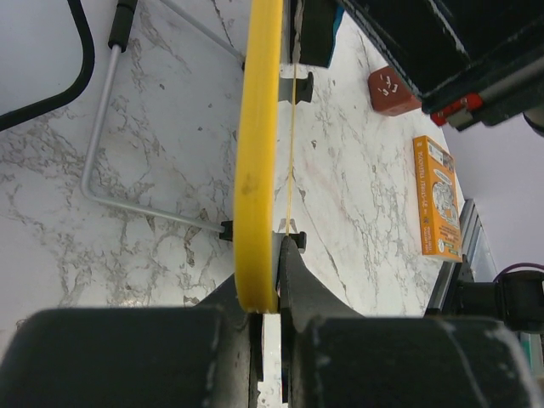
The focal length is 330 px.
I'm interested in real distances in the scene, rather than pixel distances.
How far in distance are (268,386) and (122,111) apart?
0.719 feet

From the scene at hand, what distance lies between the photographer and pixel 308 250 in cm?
31.2

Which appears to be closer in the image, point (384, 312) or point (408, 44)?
point (408, 44)

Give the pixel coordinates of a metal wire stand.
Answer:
[158, 212]

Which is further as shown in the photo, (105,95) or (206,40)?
(206,40)

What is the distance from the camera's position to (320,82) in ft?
1.239

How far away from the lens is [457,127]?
0.139m

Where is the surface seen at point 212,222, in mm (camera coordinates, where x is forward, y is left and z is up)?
(240, 46, -12)

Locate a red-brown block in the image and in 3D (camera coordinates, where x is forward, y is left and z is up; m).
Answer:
(391, 89), at (0.443, -0.153, 0.155)

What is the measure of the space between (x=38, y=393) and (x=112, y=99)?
20.6cm

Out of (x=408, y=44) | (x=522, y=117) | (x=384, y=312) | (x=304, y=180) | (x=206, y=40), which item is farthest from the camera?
(x=522, y=117)

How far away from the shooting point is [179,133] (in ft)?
0.759

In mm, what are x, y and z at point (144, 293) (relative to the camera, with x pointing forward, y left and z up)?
(196, 78, -52)

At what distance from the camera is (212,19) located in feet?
0.891

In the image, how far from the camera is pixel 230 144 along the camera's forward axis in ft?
0.866

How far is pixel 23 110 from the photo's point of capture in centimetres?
16.3

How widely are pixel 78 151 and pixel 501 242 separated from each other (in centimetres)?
91.9

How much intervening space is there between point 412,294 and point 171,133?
0.395m

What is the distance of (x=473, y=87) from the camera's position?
12.5 centimetres
